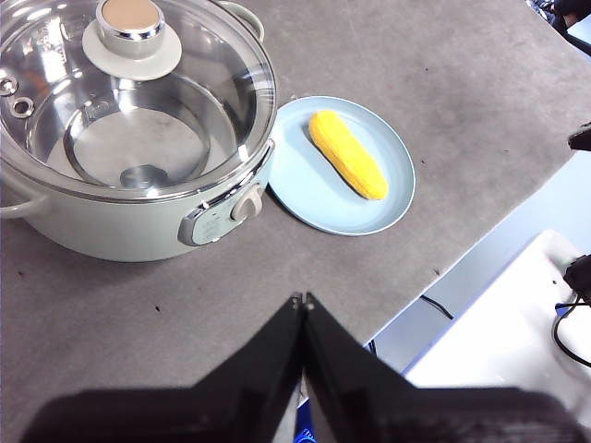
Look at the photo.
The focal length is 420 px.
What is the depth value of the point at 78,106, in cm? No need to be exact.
41 centimeters

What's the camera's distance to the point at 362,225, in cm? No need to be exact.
50 centimeters

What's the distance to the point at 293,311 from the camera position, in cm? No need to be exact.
11 centimeters

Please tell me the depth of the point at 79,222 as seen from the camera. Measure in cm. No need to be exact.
32 centimeters

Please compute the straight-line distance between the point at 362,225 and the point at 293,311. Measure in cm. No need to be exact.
39 centimeters

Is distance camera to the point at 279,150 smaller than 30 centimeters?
No

